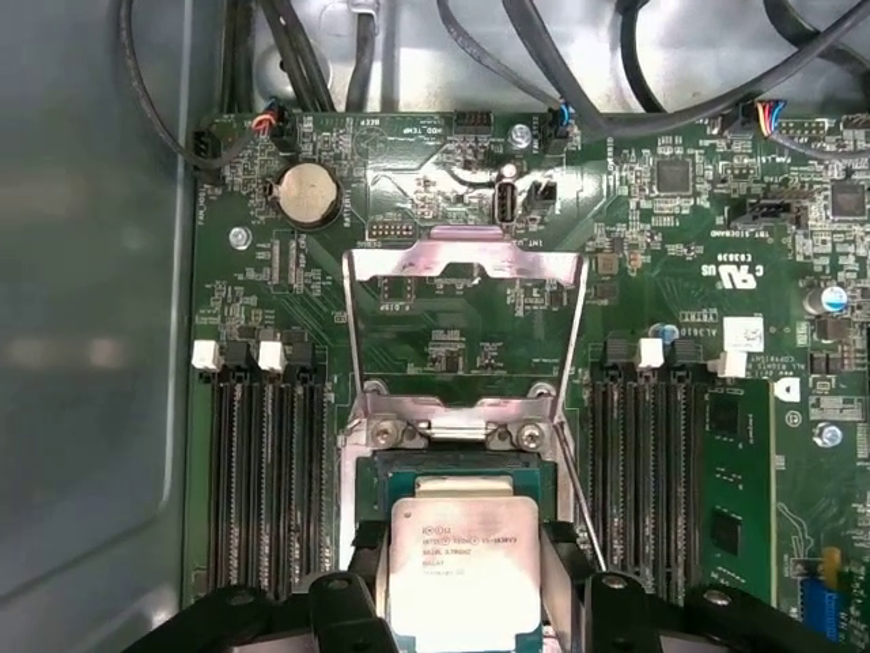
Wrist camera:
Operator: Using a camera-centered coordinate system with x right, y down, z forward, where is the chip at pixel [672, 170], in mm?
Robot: [81, -54, 180]
